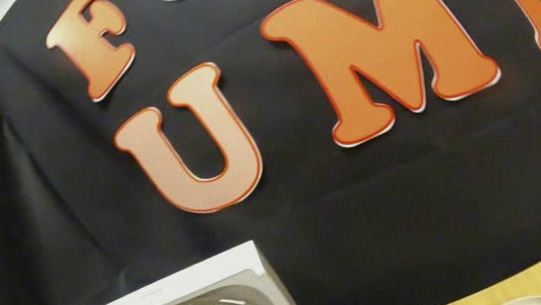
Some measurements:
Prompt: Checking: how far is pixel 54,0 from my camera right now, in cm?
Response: 66.5 cm.

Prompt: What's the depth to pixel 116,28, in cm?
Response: 63.7 cm.

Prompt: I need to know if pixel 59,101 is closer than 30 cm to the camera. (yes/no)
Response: No.

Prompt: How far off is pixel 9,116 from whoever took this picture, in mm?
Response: 773 mm.

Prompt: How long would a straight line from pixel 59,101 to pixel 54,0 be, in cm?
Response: 34.8 cm.

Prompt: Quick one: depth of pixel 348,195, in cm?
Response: 60.2 cm.

